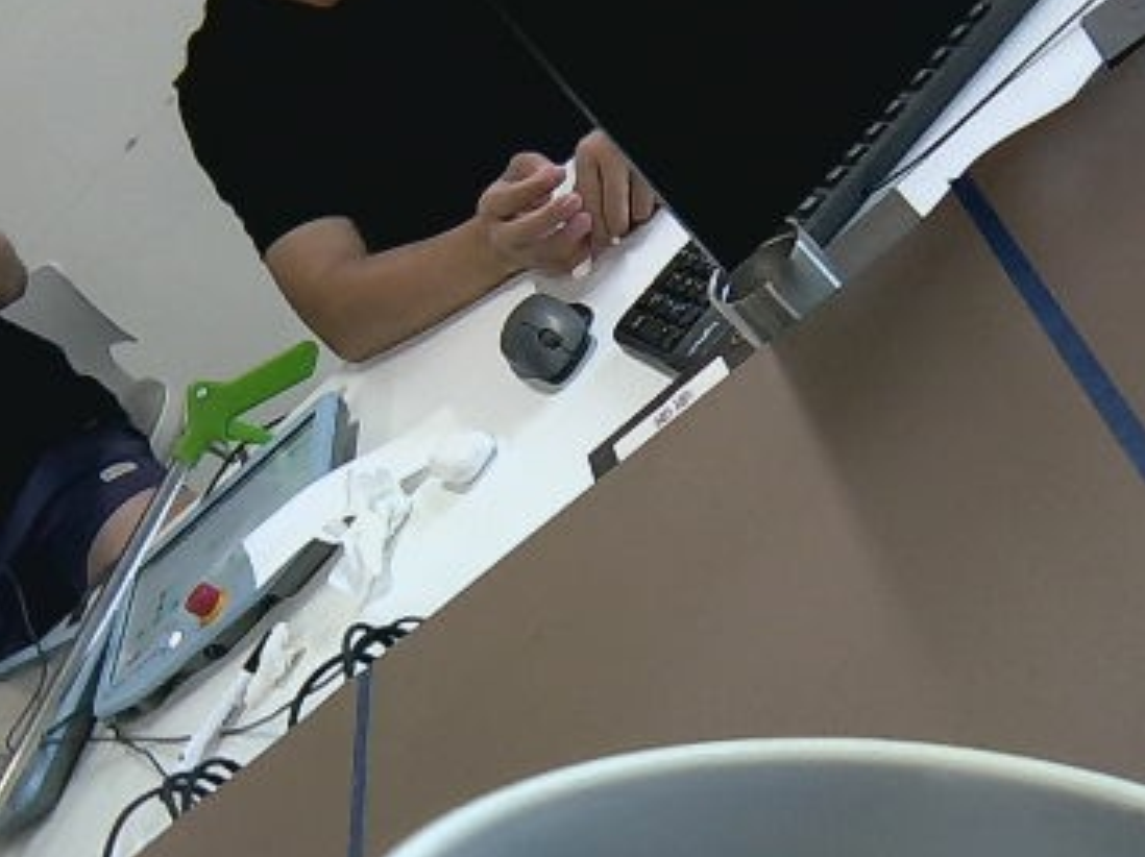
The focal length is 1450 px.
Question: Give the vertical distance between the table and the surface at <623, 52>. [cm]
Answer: 14.4 cm

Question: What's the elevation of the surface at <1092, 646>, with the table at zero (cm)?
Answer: 0.0 cm

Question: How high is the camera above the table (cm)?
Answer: 34.1 cm

